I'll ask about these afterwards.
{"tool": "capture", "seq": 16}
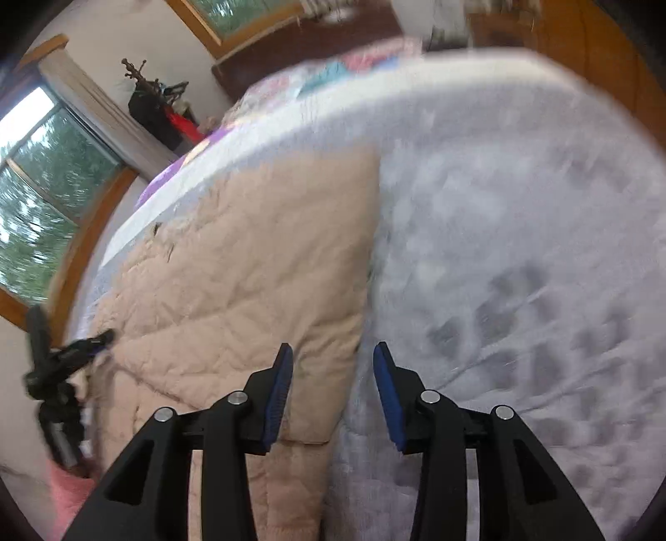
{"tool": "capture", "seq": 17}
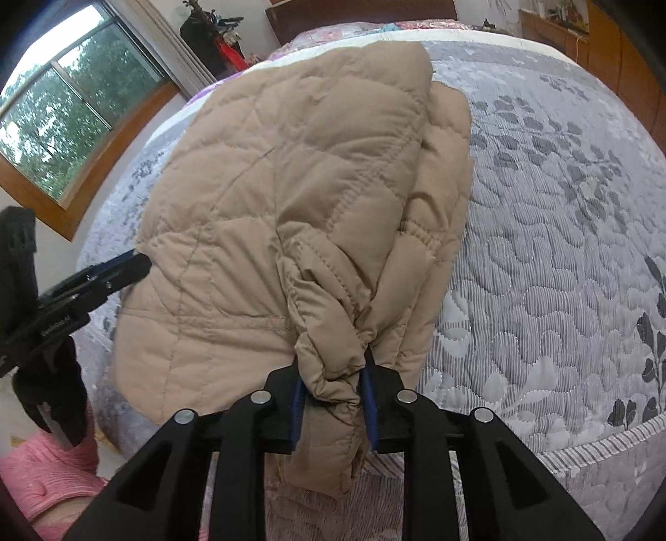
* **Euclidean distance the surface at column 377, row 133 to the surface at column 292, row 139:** 57 mm
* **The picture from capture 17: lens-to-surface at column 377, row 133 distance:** 109 mm
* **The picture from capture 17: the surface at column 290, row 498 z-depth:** 126 mm
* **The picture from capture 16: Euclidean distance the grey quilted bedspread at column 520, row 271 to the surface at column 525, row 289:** 12 mm
